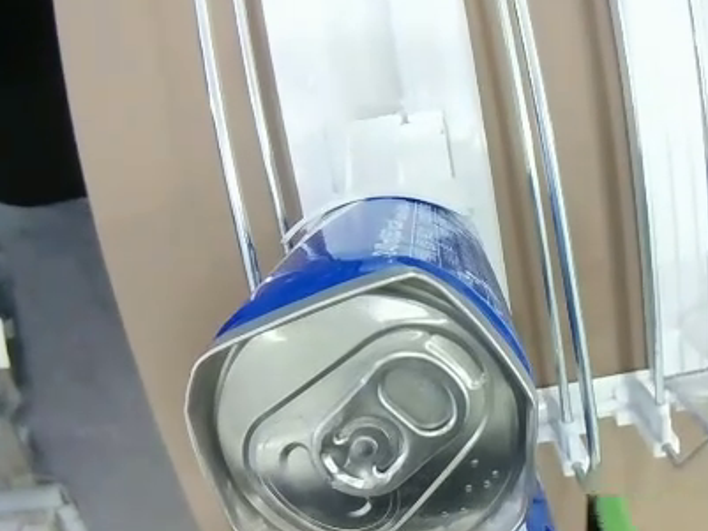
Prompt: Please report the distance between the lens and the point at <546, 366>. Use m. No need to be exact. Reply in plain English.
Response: 0.23 m, roughly.

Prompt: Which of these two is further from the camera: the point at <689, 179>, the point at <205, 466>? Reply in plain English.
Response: The point at <689, 179> is farther.

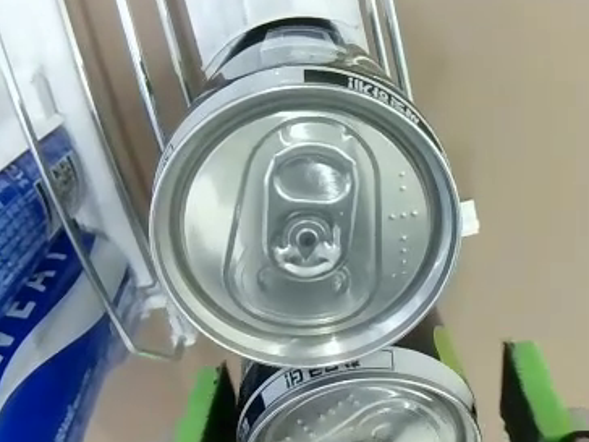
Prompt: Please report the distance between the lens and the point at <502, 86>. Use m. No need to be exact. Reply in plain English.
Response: 0.23 m, roughly.

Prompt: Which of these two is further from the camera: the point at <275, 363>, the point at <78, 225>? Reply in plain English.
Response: The point at <78, 225> is farther.

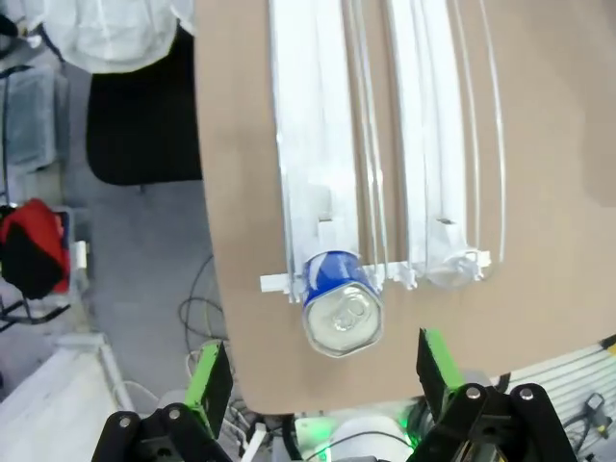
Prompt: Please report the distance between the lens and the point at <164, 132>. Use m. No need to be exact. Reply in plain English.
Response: 0.77 m, roughly.

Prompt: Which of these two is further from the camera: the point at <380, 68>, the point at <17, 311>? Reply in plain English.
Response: The point at <17, 311> is farther.

